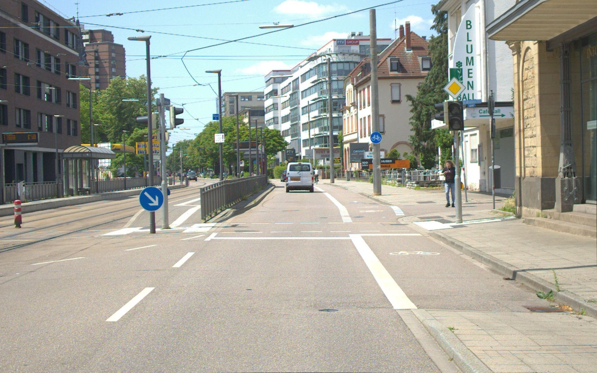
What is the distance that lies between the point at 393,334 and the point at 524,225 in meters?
16.4

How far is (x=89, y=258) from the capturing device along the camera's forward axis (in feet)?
63.6

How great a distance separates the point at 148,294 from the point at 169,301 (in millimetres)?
826

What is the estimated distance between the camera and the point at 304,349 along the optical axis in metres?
9.07

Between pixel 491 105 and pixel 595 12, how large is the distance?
2013 centimetres

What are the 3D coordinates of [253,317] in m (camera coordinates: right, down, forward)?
(-0.45, 1.40, 11.14)

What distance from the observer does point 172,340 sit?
9604 millimetres

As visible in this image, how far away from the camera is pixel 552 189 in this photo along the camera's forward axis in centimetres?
2420

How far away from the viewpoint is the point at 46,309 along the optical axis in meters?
12.0

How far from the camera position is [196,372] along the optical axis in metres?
8.03

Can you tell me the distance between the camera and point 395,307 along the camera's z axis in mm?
11993

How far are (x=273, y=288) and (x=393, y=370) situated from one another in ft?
18.8

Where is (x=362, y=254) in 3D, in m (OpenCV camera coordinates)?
(1.22, 1.33, 19.76)

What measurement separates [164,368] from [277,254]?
11.5 metres

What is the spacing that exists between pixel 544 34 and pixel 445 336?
47.5 feet

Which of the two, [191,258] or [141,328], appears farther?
[191,258]

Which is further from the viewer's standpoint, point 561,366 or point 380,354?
point 380,354

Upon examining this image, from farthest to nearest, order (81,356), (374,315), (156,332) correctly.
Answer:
(374,315)
(156,332)
(81,356)

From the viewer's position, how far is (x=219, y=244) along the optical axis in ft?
72.8

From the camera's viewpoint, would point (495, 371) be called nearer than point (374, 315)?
Yes

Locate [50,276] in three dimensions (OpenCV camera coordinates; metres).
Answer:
(-3.66, 1.38, 15.85)

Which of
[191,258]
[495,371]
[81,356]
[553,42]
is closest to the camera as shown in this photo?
[495,371]

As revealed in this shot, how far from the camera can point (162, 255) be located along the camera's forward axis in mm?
19777
